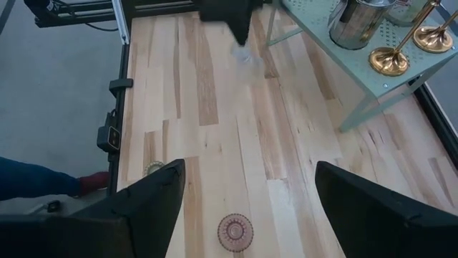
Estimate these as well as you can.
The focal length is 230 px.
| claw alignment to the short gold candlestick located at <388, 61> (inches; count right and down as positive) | [10.7, -1.1] |
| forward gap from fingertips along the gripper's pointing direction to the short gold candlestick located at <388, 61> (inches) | 13.1 |
